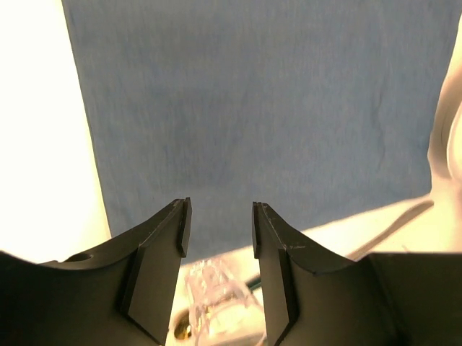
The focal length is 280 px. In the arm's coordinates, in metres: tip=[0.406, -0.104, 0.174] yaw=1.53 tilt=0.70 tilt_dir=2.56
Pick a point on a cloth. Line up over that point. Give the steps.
Cloth: pixel (292, 104)
Going straight down, the gripper lands at: (164, 149)
Gap right in the image ≈ 0.147 m
Gap up in the image ≈ 0.042 m
Image right, in the arm's axes = (cos(yaw), sin(yaw)) = (cos(1.53), sin(1.53)) = (0.041, 0.999)
Image up, in the arm's axes = (-sin(yaw), cos(yaw)) = (-0.999, 0.041)
Move = gap right * image right + gap up * image up = 0.147 * (0.041, 0.999) + 0.042 * (-0.999, 0.041) = (-0.036, 0.149) m
New position = tip + move = (0.406, -0.104) + (-0.036, 0.149) = (0.370, 0.045) m
Length of the move = sqrt((-0.036)^2 + 0.149^2) = 0.153 m
Lined up before the move (within 0.02 m)? 0.153 >= 0.02, so no
